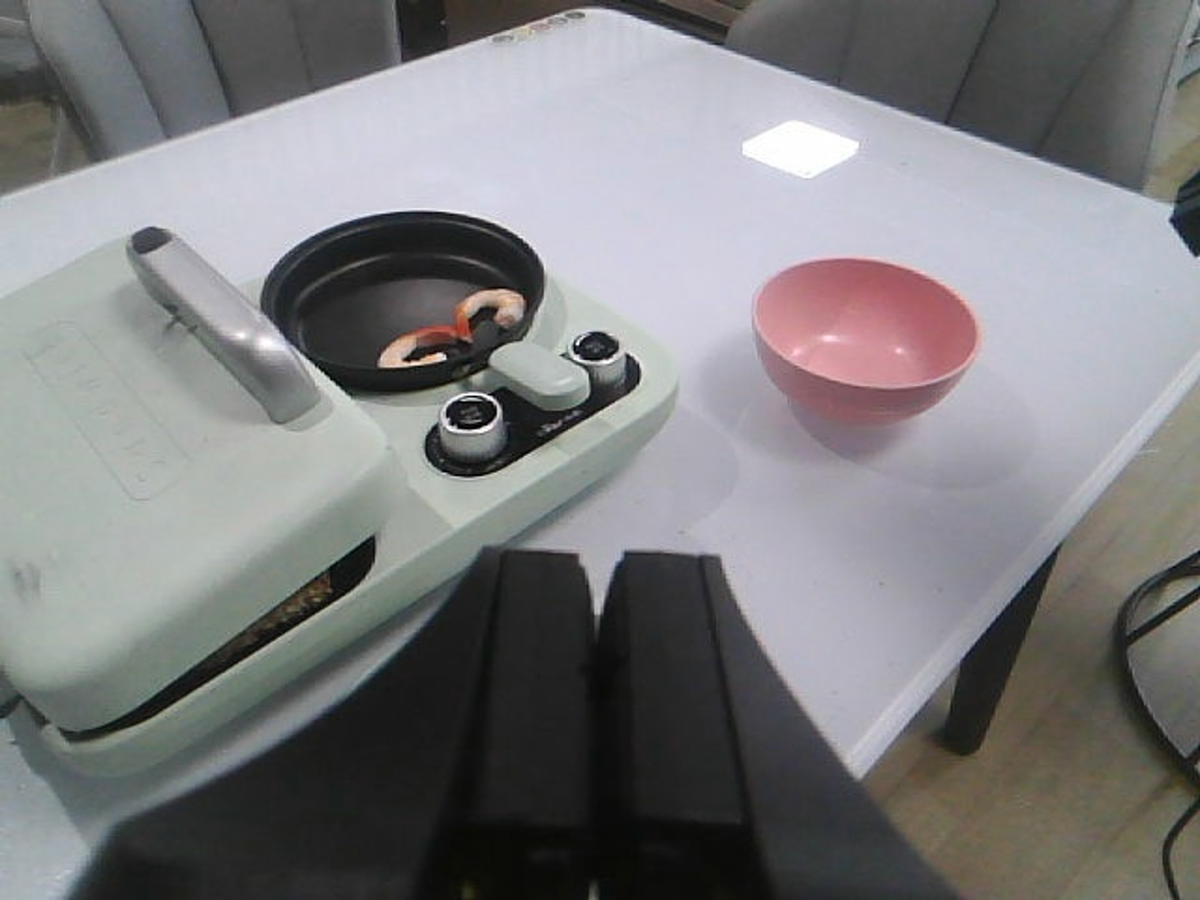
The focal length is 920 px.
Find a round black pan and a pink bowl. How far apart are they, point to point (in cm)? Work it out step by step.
Round black pan: pixel (372, 280), depth ~ 59.9 cm
Pink bowl: pixel (865, 338), depth ~ 61.1 cm
Offset in the image plane ~ 32.6 cm
Depth offset = 61.1 - 59.9 = 1.2 cm
Straight-line distance = sqrt(offset in the image plane**2 + depth offset**2) = sqrt(32.6**2 + 1.2**2) = 32.6 cm
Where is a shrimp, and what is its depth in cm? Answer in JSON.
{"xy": [394, 357], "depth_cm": 53.1}
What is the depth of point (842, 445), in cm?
56.1
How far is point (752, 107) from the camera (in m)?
0.927
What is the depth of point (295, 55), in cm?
135.9
